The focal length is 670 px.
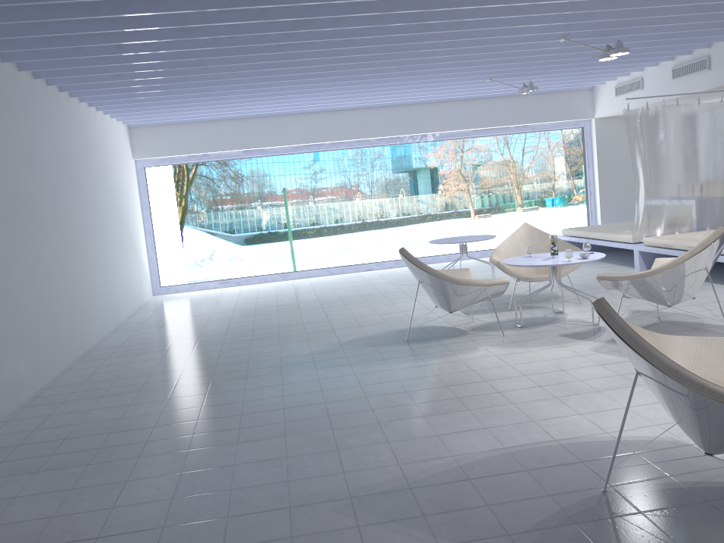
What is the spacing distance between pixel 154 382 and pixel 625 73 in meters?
7.67

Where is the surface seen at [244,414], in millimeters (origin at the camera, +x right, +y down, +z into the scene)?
(-690, 844, 3970)

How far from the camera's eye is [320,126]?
32.5 ft

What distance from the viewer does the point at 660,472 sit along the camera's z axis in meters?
2.70

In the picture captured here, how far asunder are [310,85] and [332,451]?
213 inches

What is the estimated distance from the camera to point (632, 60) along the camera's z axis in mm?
8222

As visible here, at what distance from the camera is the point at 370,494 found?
277 centimetres

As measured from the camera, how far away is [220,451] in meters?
3.42

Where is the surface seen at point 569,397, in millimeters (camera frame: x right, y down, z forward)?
(1143, 695, 3697)

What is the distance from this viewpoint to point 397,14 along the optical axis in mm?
5034

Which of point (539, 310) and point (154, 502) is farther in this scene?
point (539, 310)

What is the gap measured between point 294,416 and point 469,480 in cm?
133

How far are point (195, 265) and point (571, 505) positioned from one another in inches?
388

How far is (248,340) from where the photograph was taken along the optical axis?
6.08m

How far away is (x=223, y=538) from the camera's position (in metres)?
2.53

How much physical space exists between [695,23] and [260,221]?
24.6 ft

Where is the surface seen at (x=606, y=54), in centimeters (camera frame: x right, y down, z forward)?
(227, -202, 623)

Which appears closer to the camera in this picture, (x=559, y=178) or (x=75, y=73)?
(x=75, y=73)

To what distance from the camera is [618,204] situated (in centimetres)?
1064

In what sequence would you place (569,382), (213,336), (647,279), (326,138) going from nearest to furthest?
(569,382) < (647,279) < (213,336) < (326,138)

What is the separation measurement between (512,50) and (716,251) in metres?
2.99

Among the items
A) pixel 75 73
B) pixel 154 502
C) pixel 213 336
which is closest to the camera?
pixel 154 502

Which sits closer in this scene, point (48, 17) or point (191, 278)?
point (48, 17)
